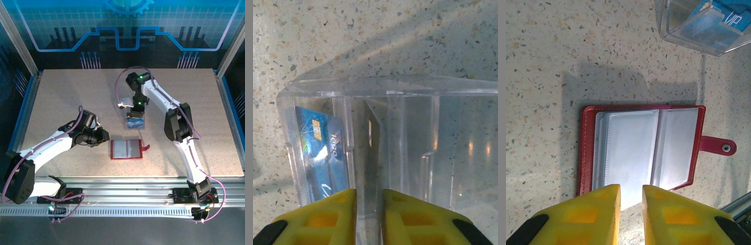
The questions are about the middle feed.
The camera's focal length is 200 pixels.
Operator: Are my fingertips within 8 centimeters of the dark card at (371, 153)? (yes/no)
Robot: yes
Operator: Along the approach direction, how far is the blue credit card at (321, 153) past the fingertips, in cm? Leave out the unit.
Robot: 2.6
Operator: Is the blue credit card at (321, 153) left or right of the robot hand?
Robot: left
